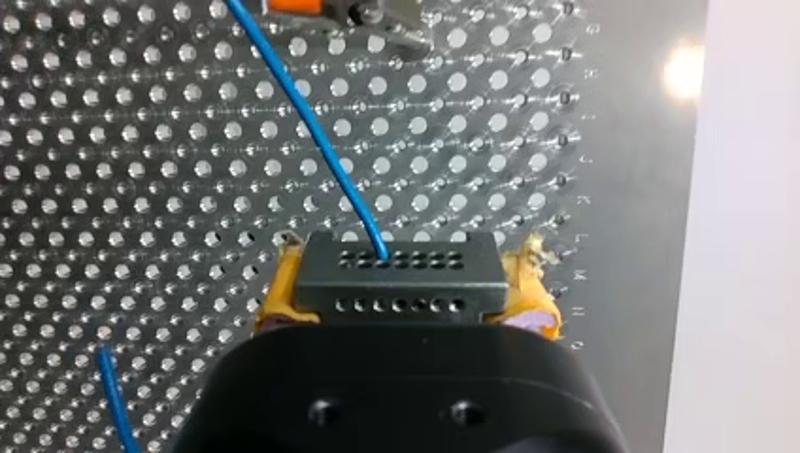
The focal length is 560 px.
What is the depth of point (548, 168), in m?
0.286
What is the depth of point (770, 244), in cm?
29.1
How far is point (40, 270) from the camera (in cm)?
35.0
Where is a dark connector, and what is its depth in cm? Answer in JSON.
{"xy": [397, 291], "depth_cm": 11.6}
